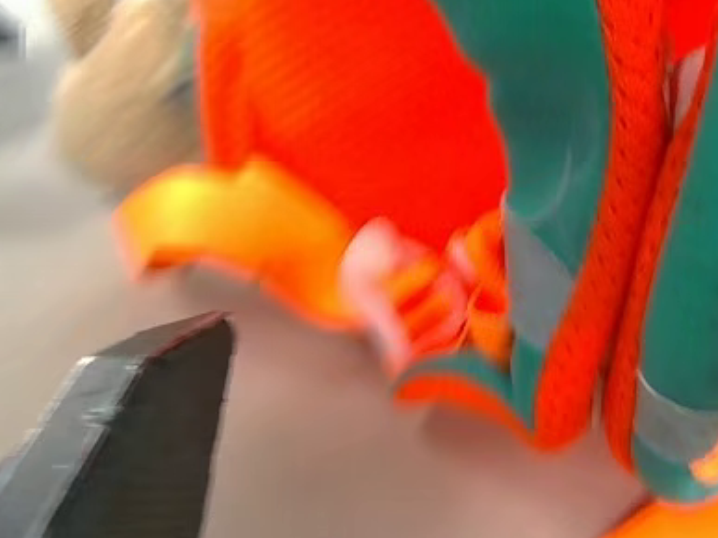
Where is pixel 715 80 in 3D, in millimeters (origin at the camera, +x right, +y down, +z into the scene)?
(38, -20, 73)

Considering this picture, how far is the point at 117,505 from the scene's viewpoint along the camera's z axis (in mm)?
69

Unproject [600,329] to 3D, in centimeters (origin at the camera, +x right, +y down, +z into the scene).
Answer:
(3.6, 0.9, 10.6)

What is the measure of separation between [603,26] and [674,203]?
2.3cm

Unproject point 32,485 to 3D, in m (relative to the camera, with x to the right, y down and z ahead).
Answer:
(-0.027, 0.018, 0.064)

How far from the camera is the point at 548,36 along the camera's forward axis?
8.2cm

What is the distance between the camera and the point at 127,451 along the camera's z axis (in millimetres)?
71

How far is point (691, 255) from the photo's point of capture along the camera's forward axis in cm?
8.4

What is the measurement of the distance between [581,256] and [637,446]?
0.033 metres

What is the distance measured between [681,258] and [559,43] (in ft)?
0.097

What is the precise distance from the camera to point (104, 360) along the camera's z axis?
3.10 inches

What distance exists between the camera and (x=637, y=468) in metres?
0.114

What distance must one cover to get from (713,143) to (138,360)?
0.213ft

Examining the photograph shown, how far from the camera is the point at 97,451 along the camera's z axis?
2.62 inches

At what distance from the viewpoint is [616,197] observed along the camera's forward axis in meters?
0.092

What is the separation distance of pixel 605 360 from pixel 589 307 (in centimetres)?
1.1

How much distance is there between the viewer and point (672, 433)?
104 millimetres
